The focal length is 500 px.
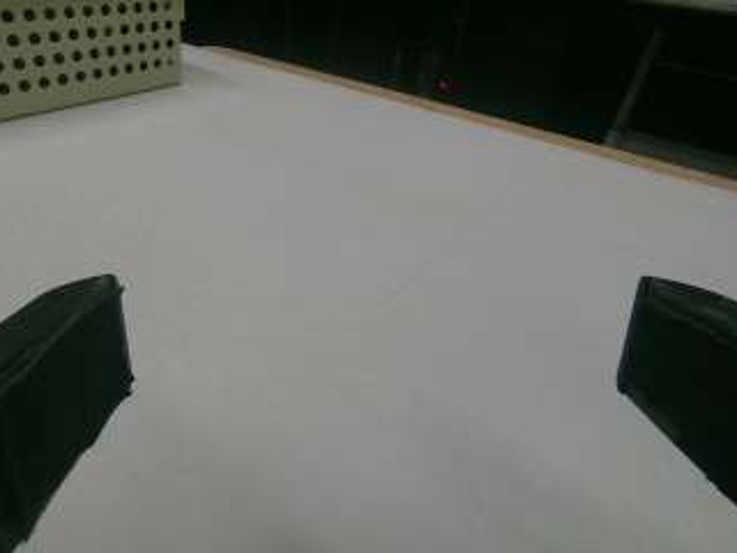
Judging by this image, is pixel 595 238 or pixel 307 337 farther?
pixel 595 238

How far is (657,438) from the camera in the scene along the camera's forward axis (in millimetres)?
182

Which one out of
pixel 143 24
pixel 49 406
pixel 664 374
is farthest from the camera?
pixel 143 24

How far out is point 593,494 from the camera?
0.525 feet

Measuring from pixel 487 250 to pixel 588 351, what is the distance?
0.263ft

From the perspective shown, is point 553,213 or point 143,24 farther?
point 143,24

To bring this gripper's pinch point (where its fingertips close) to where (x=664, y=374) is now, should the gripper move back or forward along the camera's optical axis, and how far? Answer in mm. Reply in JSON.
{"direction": "back", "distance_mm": 28}

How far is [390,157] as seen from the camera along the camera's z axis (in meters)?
0.371

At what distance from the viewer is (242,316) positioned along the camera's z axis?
20.6cm

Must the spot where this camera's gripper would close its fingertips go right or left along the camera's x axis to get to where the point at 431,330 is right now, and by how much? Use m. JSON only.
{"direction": "right", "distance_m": 0.026}

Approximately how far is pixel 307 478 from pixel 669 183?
1.201ft

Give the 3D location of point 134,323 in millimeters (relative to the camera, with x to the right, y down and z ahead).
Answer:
(-94, 19, 195)

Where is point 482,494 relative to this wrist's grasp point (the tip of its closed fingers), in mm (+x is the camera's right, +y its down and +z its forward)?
(34, 60, 42)

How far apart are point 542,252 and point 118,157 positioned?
27.2 centimetres

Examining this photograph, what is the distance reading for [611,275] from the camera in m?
0.270

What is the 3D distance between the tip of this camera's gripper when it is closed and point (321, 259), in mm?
139

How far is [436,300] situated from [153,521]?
0.145 m

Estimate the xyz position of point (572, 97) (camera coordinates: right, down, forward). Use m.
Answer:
(0.610, -0.538, 1.551)

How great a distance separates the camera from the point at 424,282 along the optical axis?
0.800 ft

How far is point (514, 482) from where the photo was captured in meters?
0.160

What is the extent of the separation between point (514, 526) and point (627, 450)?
5.5 cm

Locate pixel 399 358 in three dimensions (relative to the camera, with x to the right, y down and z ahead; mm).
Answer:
(12, 32, 199)

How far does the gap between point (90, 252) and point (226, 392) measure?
11.5 centimetres

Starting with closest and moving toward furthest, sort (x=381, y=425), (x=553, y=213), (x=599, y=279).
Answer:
(x=381, y=425), (x=599, y=279), (x=553, y=213)

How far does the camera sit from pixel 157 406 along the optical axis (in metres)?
0.164

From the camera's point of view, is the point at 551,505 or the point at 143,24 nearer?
the point at 551,505

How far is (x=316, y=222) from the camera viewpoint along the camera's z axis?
27.9 cm
